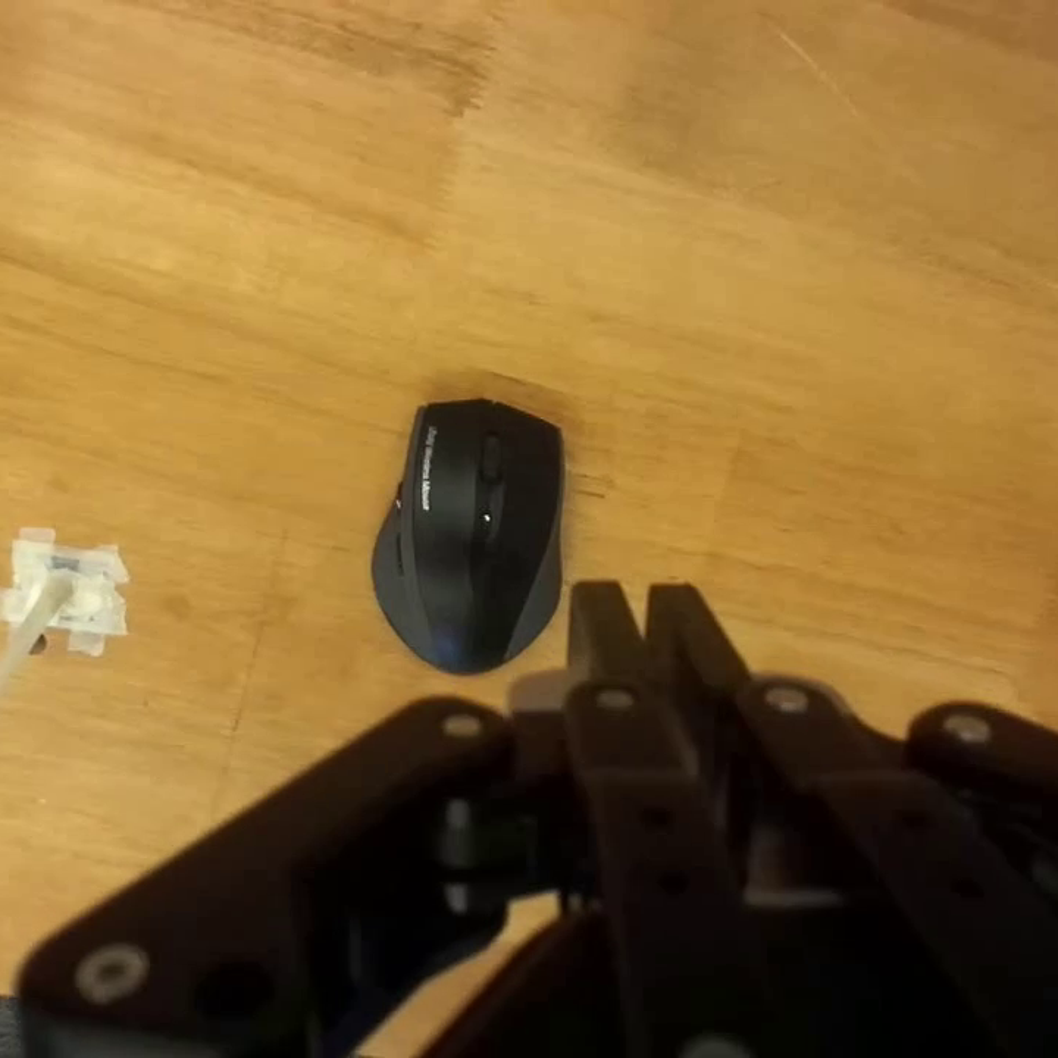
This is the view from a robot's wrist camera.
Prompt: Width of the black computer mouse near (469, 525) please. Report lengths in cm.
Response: About 6.7 cm

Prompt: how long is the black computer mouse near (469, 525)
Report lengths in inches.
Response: About 4.0 in

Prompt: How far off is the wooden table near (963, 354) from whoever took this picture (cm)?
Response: About 40.9 cm

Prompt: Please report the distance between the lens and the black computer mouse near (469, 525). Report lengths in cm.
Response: About 37.7 cm

